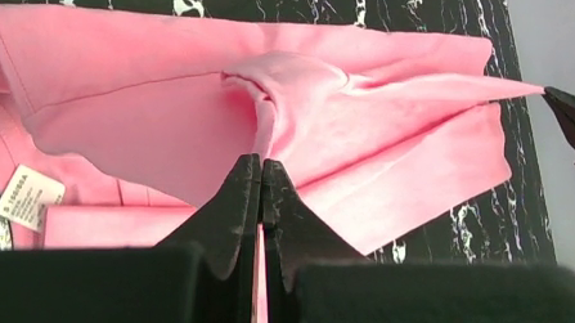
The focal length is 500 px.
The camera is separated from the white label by twenty-nine centimetres.
